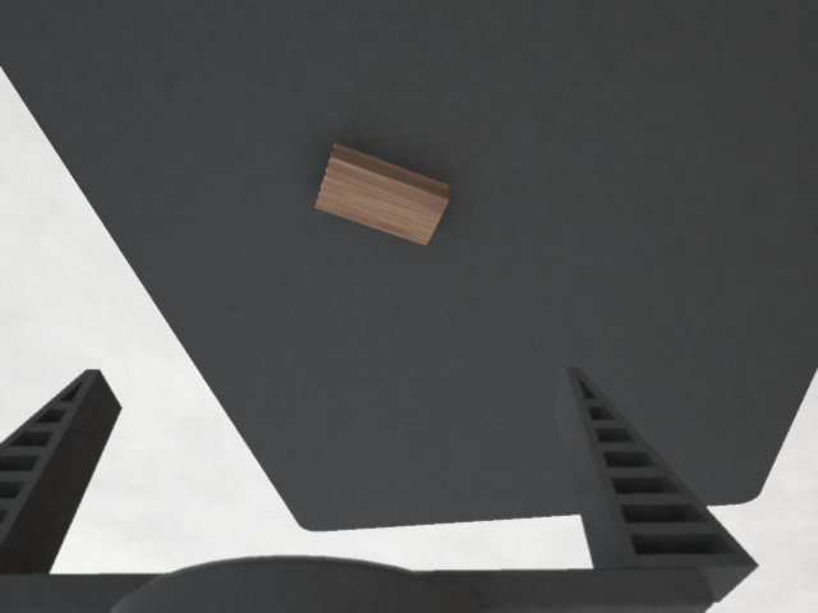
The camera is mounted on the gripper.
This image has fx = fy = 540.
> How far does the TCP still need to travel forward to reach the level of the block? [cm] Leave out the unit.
11.4
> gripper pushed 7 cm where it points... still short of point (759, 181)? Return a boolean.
true
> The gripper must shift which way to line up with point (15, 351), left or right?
left
